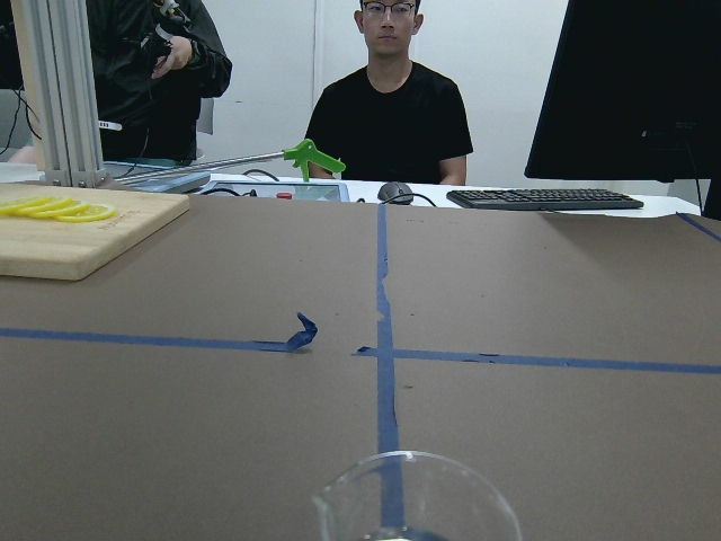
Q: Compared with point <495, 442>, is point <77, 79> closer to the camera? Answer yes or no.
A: No.
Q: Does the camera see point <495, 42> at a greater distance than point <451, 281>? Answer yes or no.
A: Yes.
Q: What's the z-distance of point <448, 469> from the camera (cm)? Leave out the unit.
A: 18
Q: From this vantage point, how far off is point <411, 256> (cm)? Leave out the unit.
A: 51
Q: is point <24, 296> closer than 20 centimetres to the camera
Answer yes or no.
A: No.
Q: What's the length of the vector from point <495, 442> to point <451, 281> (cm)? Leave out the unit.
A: 21
